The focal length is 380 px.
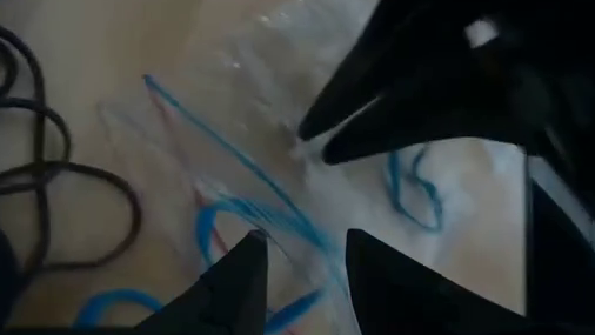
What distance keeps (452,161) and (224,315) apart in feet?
0.782

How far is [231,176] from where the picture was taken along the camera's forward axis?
141 millimetres

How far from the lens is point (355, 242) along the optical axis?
96 mm

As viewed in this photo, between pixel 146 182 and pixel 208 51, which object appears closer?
pixel 146 182

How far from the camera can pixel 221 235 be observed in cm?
13.4

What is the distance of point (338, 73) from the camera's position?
0.155 m

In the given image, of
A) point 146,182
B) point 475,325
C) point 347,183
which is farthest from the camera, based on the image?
point 347,183

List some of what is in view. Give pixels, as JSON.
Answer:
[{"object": "blue rubber band", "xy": [248, 229]}]

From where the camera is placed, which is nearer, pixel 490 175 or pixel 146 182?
pixel 146 182

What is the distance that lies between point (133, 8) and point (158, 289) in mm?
93

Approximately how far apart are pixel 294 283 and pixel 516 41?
0.380ft

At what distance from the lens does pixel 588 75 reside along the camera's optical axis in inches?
4.94

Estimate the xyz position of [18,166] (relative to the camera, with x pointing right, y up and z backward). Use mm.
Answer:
(-73, 0, -95)

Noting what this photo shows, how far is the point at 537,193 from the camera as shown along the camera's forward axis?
377mm

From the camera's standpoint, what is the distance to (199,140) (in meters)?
0.134

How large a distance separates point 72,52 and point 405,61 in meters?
0.107

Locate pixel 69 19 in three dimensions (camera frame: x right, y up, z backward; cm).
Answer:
(-6.8, 4.4, -11.1)

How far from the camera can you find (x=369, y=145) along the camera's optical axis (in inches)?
6.21
